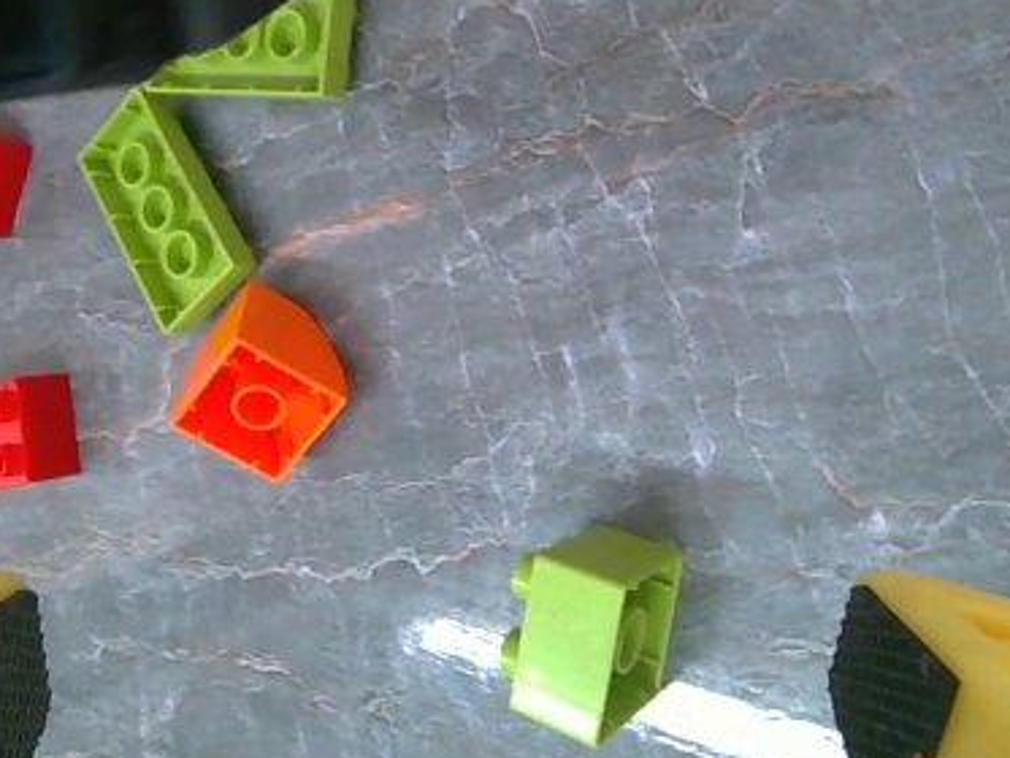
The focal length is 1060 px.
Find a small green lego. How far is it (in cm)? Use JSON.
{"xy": [597, 626], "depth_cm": 19.4}
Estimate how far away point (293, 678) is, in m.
0.273
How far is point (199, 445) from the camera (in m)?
0.296
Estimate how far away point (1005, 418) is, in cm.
18.7
